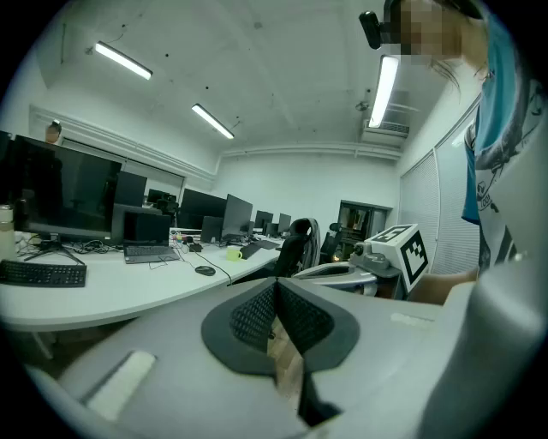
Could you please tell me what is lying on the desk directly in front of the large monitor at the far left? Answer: A black keyboard
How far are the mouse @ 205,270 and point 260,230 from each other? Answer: Approximately 1.74 m
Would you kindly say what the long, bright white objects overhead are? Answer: Ceiling lights
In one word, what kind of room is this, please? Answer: Office
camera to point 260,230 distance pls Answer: Approximately 2.32 m
